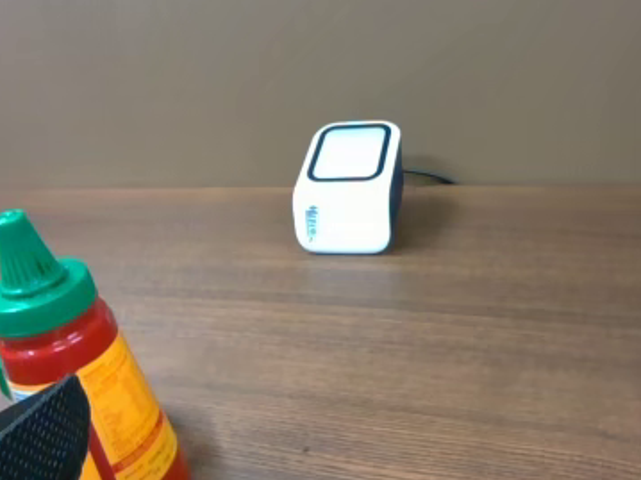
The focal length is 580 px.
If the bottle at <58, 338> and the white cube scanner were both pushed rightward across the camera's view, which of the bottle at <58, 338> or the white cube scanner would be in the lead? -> the white cube scanner
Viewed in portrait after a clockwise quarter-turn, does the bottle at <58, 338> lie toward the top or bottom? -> top
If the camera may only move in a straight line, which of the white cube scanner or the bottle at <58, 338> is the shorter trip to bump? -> the bottle
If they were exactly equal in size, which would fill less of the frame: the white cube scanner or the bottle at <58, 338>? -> the white cube scanner
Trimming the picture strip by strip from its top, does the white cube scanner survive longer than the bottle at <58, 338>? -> no
